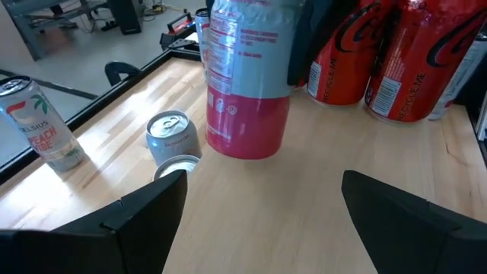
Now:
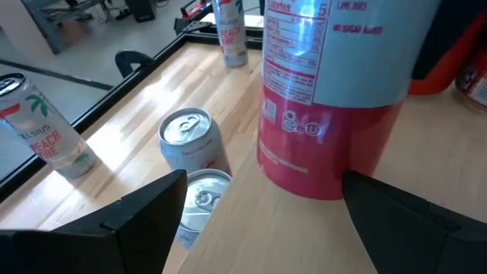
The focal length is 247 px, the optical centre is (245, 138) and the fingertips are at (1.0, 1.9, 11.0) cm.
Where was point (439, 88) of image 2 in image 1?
[348, 101]
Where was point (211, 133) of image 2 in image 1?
[188, 130]
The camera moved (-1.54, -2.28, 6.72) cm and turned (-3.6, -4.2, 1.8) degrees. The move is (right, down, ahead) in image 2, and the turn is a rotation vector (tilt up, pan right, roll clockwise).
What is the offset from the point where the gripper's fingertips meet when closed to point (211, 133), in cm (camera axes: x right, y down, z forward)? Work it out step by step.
Match in image 1: (188, 130)
Lens distortion: small
With the camera's turn undone = (188, 130) rotated by (3.6, 4.2, -1.8) degrees = (206, 116)
Parallax in y = 116 − 133 = -17 px
Pixels from centre = 116 − 138 = -22 px
Depth = (focal length × move down − pixels from centre × move ahead) ÷ parallax = (247 × (-2.28) − (-22) × 6.72) ÷ (-17) = (-563.16 − (-147.84)) ÷ (-17) = -415.32 ÷ (-17) = 24.4 cm
Right of the camera = (x − centre x) × depth ÷ focal length = (211 − 245) × 24.4 ÷ 247 = -3.4 cm
Down from the camera = (y − centre y) × depth ÷ focal length = (133 − 138) × 24.4 ÷ 247 = -0.5 cm
From the fingertips = (right, down, depth) − fingertips = (-3.4, -0.5, 24.4) − (1.0, 1.9, 11.0) = (-4.4, -2.4, 13.4) cm
Between the fingers? no
